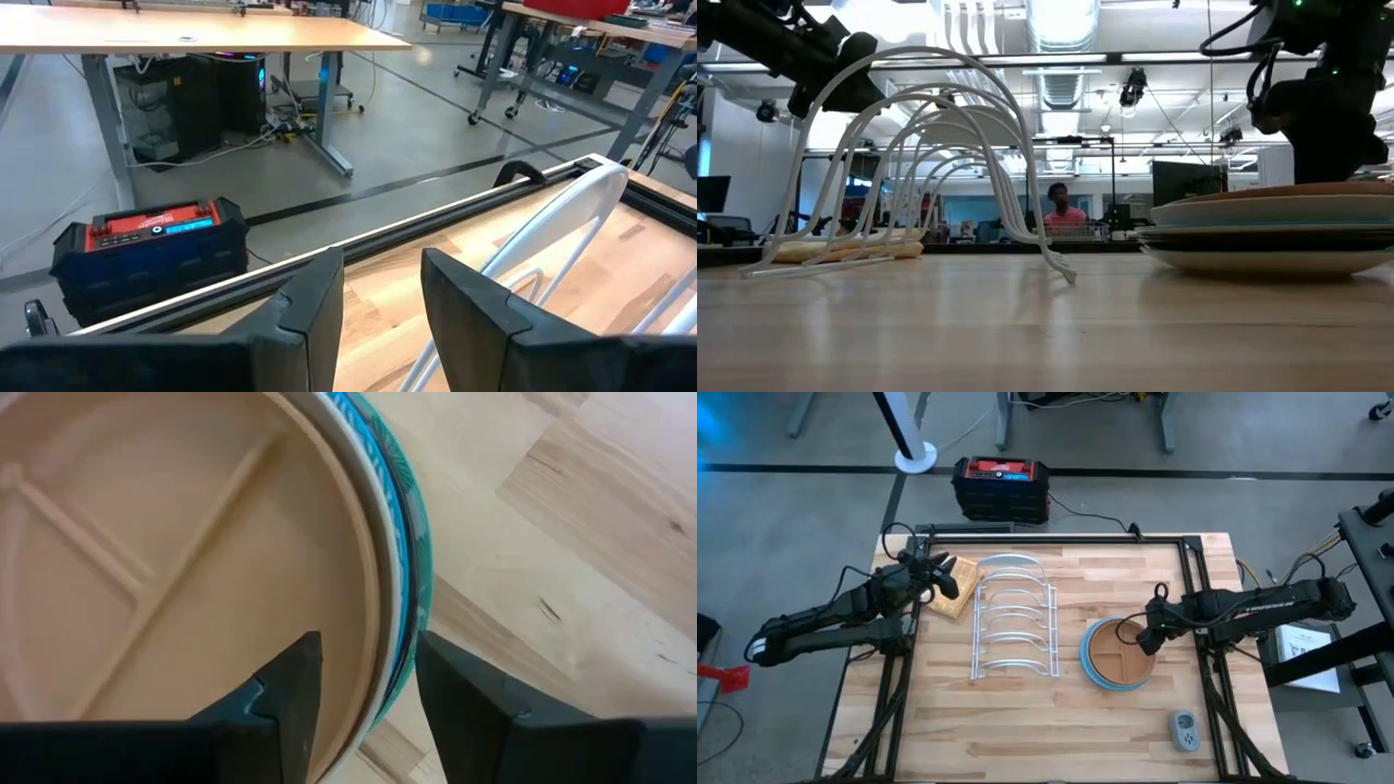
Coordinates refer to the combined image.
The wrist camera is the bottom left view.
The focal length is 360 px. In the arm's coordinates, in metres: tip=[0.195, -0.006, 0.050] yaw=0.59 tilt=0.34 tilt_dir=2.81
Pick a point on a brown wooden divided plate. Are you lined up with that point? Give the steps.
Brown wooden divided plate: at (164, 556)
Going straight down, the gripper lands at: (388, 632)
Gap right in the picture ~ -0.116 m
Gap up in the picture ~ 0.028 m
Picture right, in the arm's axes = (cos(yaw), sin(yaw)) = (cos(0.59), sin(0.59)) = (0.831, 0.556)
Picture up, in the arm's axes = (-sin(yaw), cos(yaw)) = (-0.556, 0.831)
Move = gap right * picture right + gap up * picture up = -0.116 * (0.831, 0.556) + 0.028 * (-0.556, 0.831) = (-0.112, -0.041) m
Target = tip + move = (0.195, -0.006) + (-0.112, -0.041) = (0.083, -0.047) m
Distance to move = sqrt((-0.112)**2 + (-0.041)**2) = 0.119 m
Lined up (within 0.02 m)? 0.119 >= 0.02, so no
